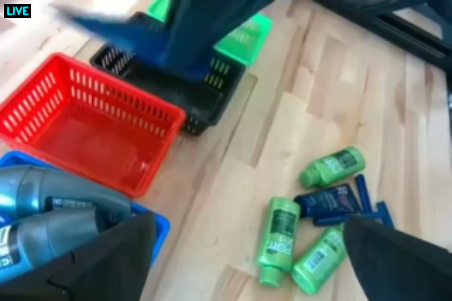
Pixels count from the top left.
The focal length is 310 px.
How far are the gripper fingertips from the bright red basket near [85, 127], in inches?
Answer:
11.6in
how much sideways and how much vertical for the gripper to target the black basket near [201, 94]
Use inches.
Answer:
left: 1.6in, up: 0.6in
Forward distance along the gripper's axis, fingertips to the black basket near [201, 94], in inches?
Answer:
12.7in
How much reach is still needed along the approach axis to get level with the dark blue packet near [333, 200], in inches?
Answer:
9.6in
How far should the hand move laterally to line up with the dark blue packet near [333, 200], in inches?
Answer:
right: 4.9in
